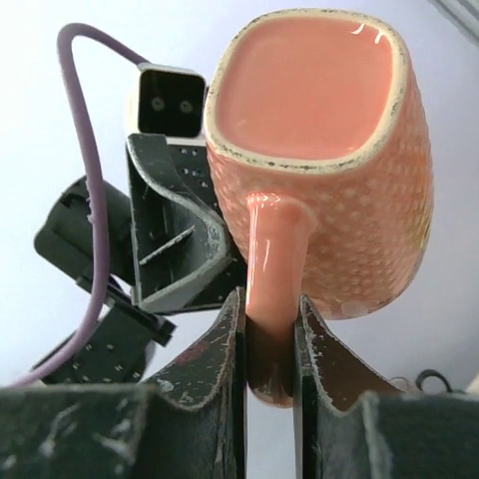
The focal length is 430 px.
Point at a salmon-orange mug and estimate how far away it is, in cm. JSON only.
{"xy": [317, 129], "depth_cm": 10.3}
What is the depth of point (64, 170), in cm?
55.6
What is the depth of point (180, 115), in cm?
28.2
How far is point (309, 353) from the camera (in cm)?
9.1
